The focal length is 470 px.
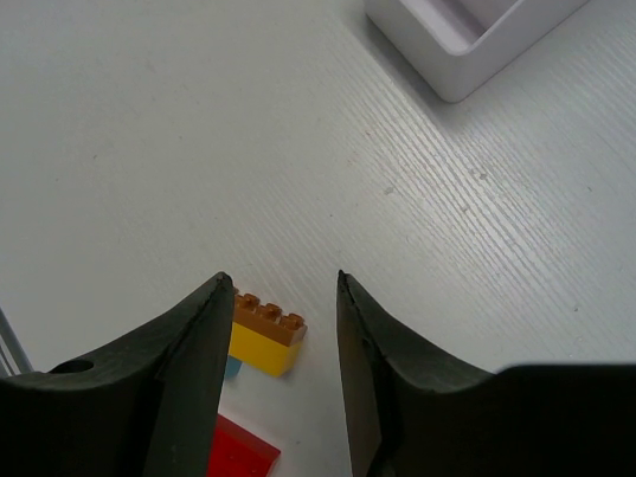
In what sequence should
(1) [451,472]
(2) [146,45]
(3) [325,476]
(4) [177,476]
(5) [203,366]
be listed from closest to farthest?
(1) [451,472]
(4) [177,476]
(5) [203,366]
(3) [325,476]
(2) [146,45]

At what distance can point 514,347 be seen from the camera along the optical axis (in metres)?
0.269

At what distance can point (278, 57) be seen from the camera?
0.314 m

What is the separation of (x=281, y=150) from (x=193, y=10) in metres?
0.129

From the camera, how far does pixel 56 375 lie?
0.067 meters

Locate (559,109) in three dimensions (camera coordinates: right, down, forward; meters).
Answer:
(0.141, -0.076, 0.273)

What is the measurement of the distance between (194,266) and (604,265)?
0.251m

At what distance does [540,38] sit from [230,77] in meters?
0.199

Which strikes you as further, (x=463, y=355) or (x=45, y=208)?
(x=45, y=208)

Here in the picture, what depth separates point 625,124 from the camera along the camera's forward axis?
264 millimetres

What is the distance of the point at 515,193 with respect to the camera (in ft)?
0.902

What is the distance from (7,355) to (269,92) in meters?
0.282

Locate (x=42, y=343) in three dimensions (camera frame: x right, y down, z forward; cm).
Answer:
(-20.7, 7.9, 34.0)

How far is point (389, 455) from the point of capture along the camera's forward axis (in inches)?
2.59

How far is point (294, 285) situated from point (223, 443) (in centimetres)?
10.7

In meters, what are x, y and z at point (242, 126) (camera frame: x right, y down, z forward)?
(-0.052, -0.077, 0.317)

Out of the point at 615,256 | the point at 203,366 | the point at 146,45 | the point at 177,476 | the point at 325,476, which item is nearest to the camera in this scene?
the point at 177,476

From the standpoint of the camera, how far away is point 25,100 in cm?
36.1

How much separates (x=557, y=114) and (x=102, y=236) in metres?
0.313

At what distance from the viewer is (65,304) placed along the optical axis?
1.108ft

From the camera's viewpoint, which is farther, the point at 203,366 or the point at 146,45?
the point at 146,45

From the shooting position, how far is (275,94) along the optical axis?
0.313m

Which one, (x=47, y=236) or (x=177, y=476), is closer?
(x=177, y=476)
